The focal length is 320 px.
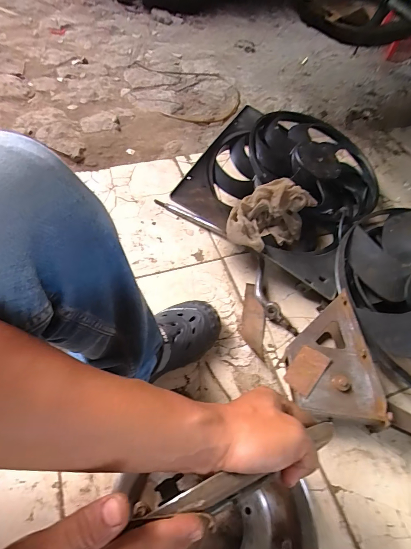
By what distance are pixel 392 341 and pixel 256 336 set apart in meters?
0.25

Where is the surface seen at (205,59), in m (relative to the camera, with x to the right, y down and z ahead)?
(-0.001, -0.787, 1.156)

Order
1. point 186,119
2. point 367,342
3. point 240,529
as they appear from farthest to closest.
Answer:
point 186,119, point 367,342, point 240,529

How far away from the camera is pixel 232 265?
0.74m

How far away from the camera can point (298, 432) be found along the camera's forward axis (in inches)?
9.43

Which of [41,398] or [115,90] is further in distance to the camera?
[115,90]

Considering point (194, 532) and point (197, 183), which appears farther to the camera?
point (197, 183)

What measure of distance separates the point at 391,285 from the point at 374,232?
13.4cm

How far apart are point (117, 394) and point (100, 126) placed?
90.9cm

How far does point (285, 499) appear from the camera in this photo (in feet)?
1.57

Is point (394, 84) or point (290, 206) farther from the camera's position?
point (394, 84)

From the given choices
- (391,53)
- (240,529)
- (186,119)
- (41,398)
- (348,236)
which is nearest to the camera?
(41,398)

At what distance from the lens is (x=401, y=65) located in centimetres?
117.8

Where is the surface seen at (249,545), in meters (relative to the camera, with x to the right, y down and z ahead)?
(0.063, 0.384, 0.448)

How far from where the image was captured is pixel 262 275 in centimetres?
72.7

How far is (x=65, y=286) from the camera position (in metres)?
0.27

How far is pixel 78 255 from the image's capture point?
0.852 feet

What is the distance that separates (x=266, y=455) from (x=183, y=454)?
6.0cm

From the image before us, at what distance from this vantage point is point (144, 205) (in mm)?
818

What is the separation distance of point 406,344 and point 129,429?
1.822 ft

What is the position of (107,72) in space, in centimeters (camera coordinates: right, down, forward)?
(-34.1, -70.3, 110.2)

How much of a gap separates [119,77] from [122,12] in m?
0.42

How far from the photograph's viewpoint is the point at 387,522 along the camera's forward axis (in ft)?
1.60
